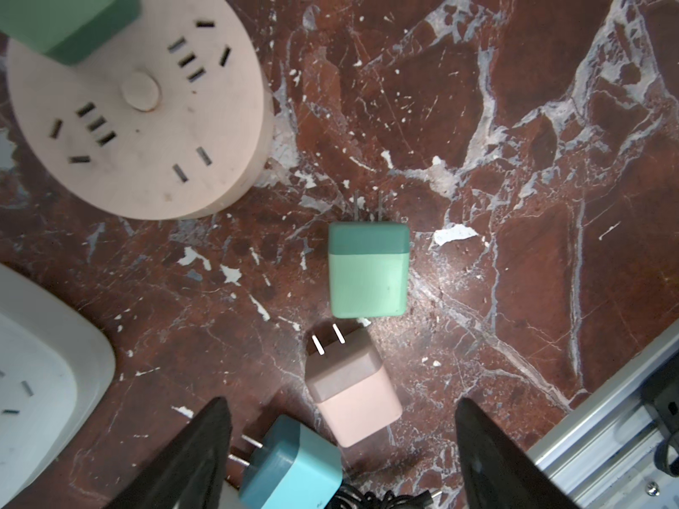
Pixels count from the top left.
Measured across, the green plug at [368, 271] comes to 4.1 centimeters.
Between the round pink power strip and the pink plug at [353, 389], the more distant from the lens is the pink plug.
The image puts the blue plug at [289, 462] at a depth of 15.4 centimeters.
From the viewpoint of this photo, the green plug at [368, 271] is 14.4 centimeters away.
